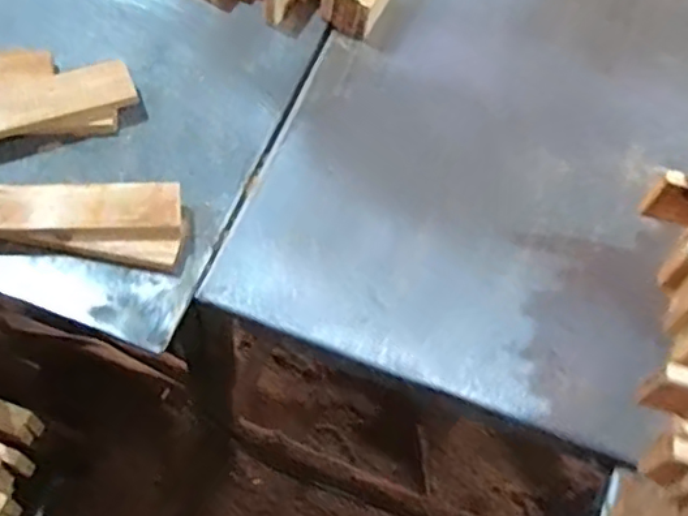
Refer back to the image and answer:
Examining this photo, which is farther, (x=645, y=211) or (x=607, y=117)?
(x=607, y=117)

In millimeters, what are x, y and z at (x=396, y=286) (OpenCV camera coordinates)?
(62, 35, 921)

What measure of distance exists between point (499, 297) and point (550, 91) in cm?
35.7

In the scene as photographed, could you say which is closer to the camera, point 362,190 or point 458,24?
point 362,190

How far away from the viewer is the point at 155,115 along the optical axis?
40.73 inches

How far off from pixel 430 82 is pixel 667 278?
0.44m

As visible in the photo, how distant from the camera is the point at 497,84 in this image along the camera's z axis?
1.12 metres

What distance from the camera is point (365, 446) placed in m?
1.50

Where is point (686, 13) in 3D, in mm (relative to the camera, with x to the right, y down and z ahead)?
(520, -378, 1224)

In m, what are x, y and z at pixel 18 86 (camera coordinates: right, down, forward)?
(-0.447, -0.237, 0.956)

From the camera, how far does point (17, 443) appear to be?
3.175 ft

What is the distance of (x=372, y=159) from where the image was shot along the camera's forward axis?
3.355 feet

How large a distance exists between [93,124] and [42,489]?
700mm

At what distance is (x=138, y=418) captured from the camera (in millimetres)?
1338

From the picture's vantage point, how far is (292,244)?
0.94 m

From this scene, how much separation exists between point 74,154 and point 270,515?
80.4 cm

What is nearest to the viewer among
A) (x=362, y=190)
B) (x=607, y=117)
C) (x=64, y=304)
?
(x=64, y=304)

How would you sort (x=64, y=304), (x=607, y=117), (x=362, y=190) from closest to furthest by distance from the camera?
(x=64, y=304) → (x=362, y=190) → (x=607, y=117)

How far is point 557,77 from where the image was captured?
113.1 cm

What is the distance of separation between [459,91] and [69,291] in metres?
0.63

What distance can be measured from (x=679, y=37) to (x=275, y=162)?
661 millimetres

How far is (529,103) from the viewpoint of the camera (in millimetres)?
1104
